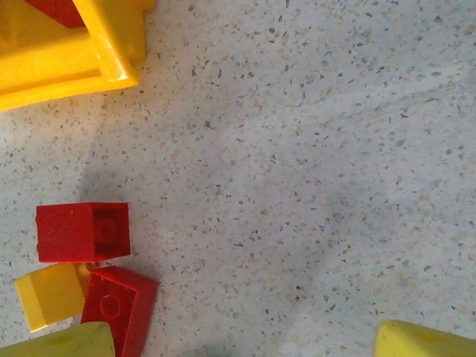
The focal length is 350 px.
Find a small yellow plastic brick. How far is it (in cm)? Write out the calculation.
Position in the image: (52, 293)
Edges: (51, 265), (68, 316)
Size in the image = sqrt((68 - 51)**2 + (316 - 265)**2) = 54 px
True size ~ 3.1 cm
Depth = focal length * true size / size in the image = 350 * 3.1 / 54 = 20.1 cm
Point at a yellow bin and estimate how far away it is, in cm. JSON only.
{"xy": [18, 57], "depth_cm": 17.5}
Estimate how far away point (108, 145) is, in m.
0.212
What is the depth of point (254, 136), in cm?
18.2
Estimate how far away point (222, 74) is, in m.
0.188
